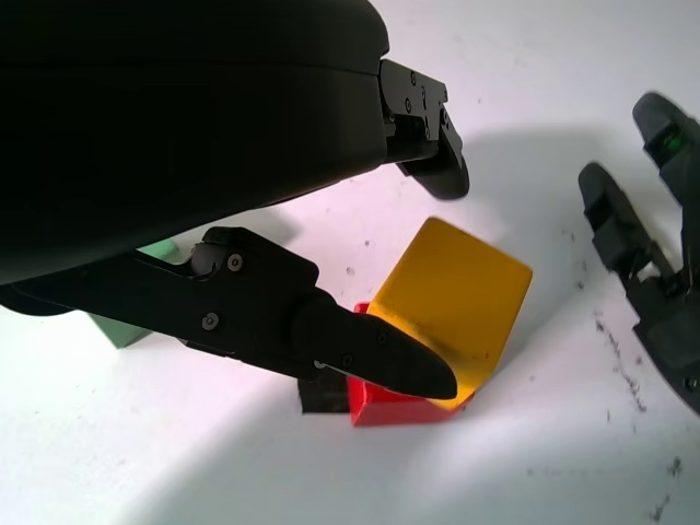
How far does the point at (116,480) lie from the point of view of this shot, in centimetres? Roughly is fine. About 19 cm from the camera.
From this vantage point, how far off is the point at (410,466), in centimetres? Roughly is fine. 21 cm, roughly.
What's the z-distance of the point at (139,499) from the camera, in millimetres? Looks like 191 mm.
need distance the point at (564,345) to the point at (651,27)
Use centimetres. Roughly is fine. Around 42 cm, point to point.
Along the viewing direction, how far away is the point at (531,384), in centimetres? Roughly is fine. 24 cm, roughly.
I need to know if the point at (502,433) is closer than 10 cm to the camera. No.
